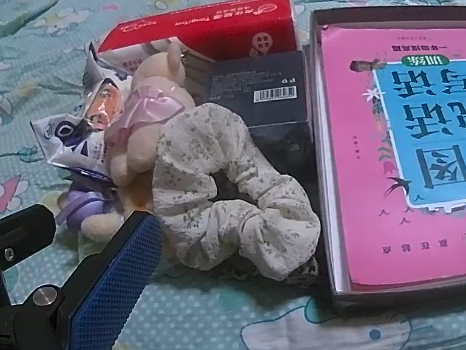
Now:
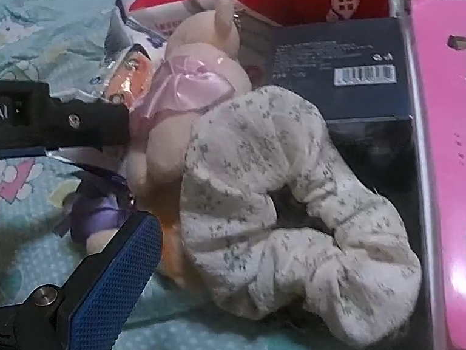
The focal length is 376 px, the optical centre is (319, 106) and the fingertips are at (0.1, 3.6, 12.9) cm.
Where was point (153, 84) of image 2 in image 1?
[127, 106]
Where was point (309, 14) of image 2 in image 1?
[236, 52]
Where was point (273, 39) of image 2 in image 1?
[210, 71]
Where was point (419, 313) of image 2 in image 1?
[322, 255]
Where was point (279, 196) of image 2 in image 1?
[218, 176]
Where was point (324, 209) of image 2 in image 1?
[250, 186]
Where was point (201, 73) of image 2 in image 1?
[161, 97]
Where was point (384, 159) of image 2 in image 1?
[297, 153]
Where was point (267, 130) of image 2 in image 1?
[208, 130]
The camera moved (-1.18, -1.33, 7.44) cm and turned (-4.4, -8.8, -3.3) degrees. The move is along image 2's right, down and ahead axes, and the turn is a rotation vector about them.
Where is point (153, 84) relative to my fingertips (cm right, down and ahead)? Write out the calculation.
Same point in image 1: (127, 106)
Lens distortion: too large to triangulate
Depth by eye ≈ 15.4 cm
Right of the camera ≈ -7.3 cm
Down from the camera ≈ -0.9 cm
From the fingertips = (right, down, depth) - fingertips = (-7.3, -0.9, 15.4) - (0.1, 3.6, 12.9) = (-7.4, -4.5, 2.5) cm
Would the fingertips close on that exact spot? no
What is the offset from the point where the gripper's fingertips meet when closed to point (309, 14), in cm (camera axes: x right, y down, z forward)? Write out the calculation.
Same point in image 1: (236, 52)
Lens distortion: too large to triangulate
Depth by eye ≈ 22.3 cm
Right of the camera = (x - centre x) × depth / focal length = (309 - 319) × 22.3 / 376 = -0.6 cm
Down from the camera = (y - centre y) × depth / focal length = (14 - 106) × 22.3 / 376 = -5.5 cm
From the fingertips = (right, down, depth) - fingertips = (-0.6, -5.5, 22.3) - (0.1, 3.6, 12.9) = (-0.7, -9.1, 9.4) cm
Would the fingertips close on that exact spot? no
